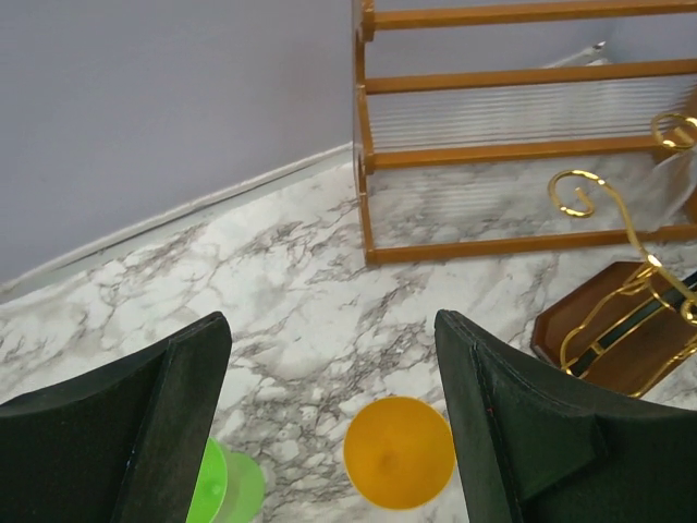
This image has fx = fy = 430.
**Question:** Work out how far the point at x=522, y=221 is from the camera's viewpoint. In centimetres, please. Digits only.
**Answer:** 61.7

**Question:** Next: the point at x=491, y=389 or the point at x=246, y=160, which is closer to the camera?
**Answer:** point at x=491, y=389

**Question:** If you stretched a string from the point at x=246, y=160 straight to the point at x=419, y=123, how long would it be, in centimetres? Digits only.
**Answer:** 25.8

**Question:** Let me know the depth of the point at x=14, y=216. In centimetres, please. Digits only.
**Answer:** 52.4

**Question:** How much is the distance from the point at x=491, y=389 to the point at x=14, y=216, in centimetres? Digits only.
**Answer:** 63.0

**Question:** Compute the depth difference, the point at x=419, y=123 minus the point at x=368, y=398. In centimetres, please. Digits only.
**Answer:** 9.5

